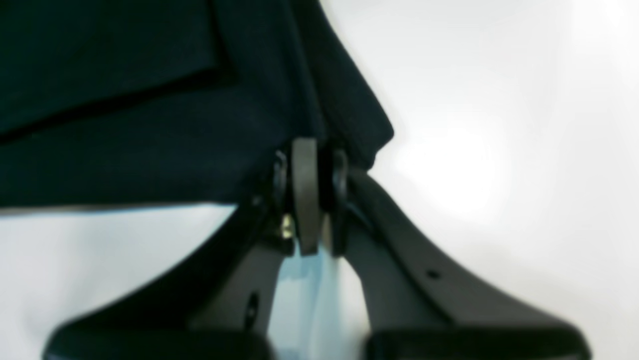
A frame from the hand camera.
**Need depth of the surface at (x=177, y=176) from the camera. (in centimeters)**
About 12.0 cm

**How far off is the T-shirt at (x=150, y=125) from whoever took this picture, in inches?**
About 4.9 in

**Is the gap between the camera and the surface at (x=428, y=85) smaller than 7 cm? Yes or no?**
No

